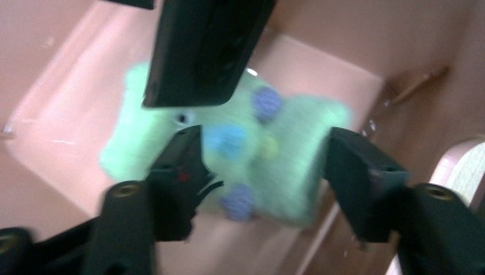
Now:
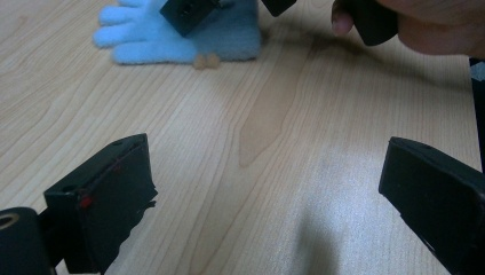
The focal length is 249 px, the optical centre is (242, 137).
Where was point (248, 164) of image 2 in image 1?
out of view
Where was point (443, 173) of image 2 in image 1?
on the gripper
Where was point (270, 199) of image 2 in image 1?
out of view
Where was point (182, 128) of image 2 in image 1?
out of view
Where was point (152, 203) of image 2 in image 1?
on the gripper
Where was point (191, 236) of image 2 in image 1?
out of view
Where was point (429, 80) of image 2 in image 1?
out of view
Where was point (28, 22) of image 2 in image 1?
out of view
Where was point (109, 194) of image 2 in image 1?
on the gripper
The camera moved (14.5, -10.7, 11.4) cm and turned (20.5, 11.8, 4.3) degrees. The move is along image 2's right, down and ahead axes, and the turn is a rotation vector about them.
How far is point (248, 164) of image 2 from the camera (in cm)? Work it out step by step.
Match in image 1: out of view, so can't triangulate
Depth by eye ≈ 14.0 cm
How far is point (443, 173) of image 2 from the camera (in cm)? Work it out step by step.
Match in image 1: it moves with the camera, so can't triangulate
Depth by eye ≈ 6.5 cm
